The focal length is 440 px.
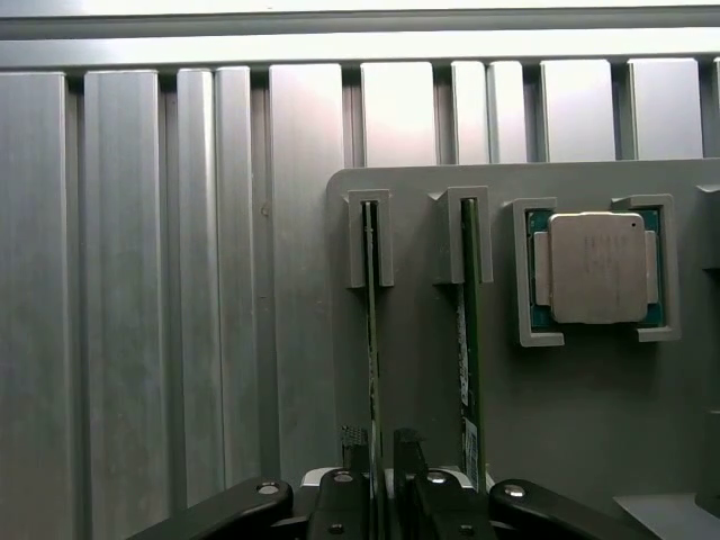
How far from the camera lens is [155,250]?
187mm

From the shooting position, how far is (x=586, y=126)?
0.635ft

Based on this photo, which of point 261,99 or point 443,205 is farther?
point 261,99

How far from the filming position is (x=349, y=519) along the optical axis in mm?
89

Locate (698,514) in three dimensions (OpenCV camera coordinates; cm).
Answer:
(13.3, 9.4, 17.2)

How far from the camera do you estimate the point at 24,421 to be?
184 millimetres

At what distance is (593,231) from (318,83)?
0.421ft

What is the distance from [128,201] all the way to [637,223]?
0.681 ft

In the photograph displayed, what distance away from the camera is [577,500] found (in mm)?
182

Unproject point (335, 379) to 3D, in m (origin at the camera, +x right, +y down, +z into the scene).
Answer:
(-0.010, 0.043, 0.184)

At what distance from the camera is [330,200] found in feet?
0.61

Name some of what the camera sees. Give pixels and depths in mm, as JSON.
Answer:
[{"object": "ram", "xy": [372, 326], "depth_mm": 161}, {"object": "ribbed table", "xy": [169, 281], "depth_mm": 188}, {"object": "grey holder", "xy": [417, 378], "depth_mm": 180}, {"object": "processor", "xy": [596, 269], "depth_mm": 169}]

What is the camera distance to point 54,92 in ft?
0.62

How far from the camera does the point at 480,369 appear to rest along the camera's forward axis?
159mm

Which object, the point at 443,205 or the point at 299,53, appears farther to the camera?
the point at 299,53

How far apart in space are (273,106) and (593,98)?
0.462ft

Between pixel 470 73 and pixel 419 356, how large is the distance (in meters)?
0.12
